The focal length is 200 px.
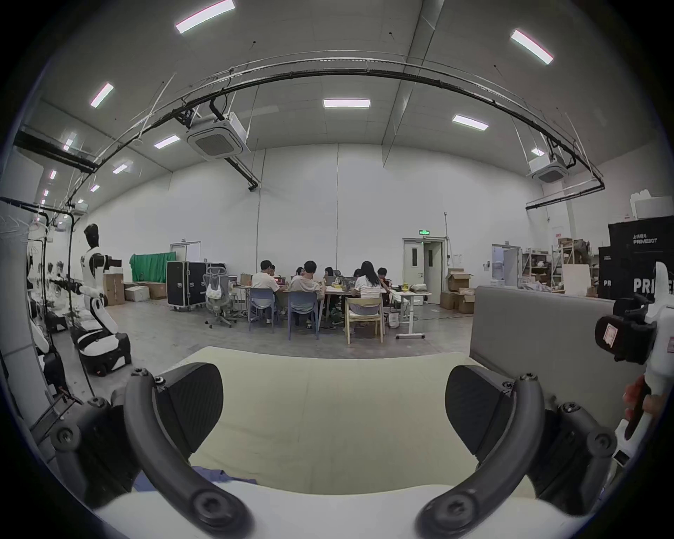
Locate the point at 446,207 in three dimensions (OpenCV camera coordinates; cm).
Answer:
(373.6, -215.0, 599.0)

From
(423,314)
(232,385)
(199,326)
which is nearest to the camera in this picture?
(232,385)

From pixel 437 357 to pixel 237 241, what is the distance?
650.6 centimetres

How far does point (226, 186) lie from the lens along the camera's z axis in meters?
6.079

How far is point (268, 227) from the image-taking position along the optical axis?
6.059 metres

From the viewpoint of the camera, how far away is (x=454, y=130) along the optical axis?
15.115 ft

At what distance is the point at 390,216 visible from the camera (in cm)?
601.1

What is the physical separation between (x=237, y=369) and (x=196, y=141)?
3.611 m

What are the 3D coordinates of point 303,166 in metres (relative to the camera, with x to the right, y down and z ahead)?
(-1.145, -3.469, 6.045)

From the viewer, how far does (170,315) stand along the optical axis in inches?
141.50

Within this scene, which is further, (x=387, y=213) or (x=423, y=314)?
(x=387, y=213)

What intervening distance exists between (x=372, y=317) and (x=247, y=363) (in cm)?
215.0

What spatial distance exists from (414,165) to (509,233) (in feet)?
15.641

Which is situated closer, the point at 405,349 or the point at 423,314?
the point at 405,349

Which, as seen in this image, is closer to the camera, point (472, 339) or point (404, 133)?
point (472, 339)

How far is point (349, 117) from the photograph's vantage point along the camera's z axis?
4684mm

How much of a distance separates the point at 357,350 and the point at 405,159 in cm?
635.4

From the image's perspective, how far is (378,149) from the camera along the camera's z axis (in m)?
6.011

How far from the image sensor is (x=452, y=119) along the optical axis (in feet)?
13.288

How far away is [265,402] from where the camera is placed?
2.462 feet

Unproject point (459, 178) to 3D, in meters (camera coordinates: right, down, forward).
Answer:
(4.494, -3.412, 5.970)

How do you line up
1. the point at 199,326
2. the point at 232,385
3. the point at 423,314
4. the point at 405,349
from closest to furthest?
the point at 232,385, the point at 405,349, the point at 199,326, the point at 423,314

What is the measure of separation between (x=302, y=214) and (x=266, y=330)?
391.0 cm
